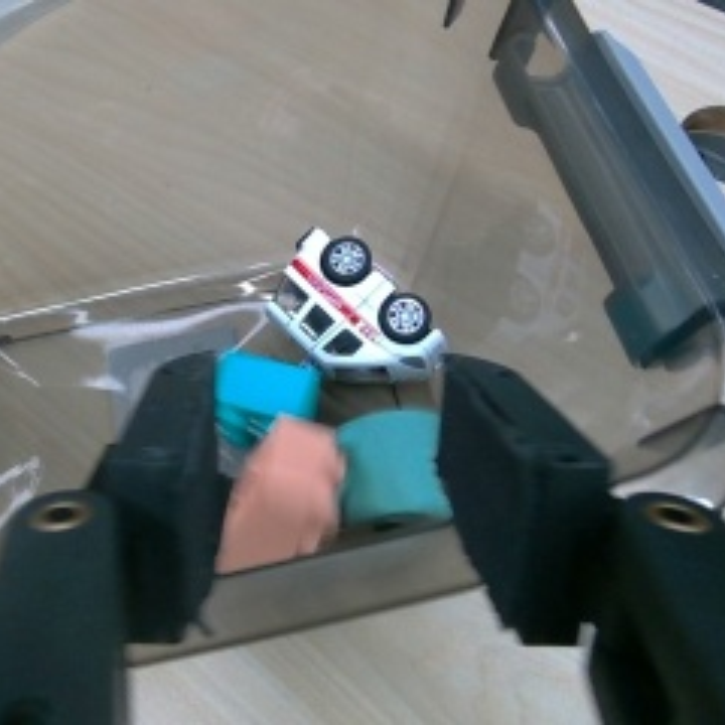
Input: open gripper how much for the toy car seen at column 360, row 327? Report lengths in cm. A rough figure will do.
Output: 4 cm
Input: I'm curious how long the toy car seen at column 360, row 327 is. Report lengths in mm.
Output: I'd put the toy car seen at column 360, row 327 at 58 mm.
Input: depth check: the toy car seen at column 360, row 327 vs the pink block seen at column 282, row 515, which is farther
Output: It's the toy car.
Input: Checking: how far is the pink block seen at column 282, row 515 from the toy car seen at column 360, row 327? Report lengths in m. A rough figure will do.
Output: 0.07 m or so.
